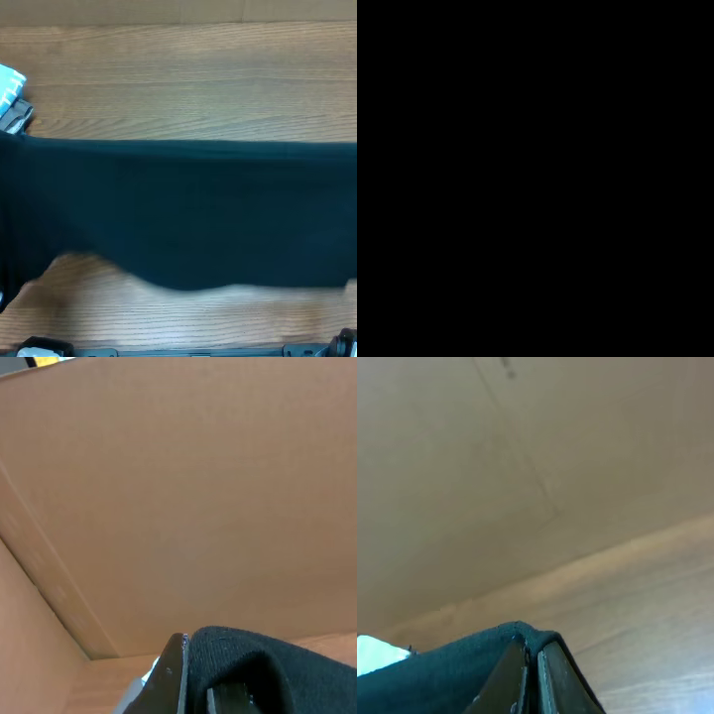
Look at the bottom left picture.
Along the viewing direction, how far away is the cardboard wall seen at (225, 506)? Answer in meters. 0.655 meters
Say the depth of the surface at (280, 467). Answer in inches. 23.6 inches
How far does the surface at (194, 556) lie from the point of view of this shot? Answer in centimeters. 73.2 centimeters
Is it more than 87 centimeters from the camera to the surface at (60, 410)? No
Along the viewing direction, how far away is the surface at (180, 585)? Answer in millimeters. 783 millimeters
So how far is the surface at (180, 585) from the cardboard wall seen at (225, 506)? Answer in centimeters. 23.9 centimeters
